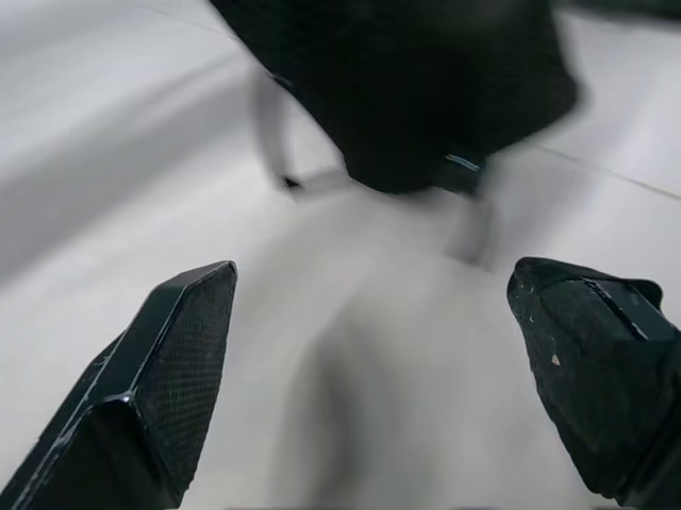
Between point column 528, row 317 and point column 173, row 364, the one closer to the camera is point column 173, row 364.
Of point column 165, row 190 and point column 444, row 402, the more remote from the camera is point column 165, row 190.
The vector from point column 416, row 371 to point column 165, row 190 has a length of 5 inches.
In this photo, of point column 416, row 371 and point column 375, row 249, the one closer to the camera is point column 416, row 371.
